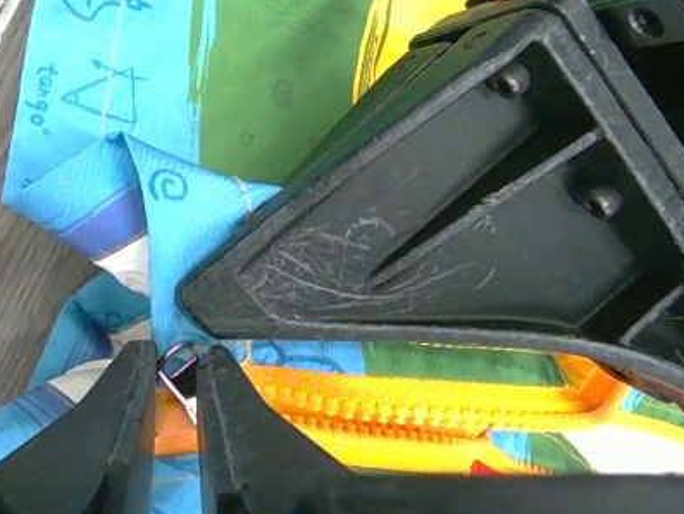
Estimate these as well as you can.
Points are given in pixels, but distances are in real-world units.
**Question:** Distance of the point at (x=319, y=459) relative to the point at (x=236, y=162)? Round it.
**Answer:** 5 inches

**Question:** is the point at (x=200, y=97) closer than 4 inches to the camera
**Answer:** no

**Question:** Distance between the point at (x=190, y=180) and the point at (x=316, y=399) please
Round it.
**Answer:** 2 inches

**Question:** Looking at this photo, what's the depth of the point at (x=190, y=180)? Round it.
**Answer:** 6 inches

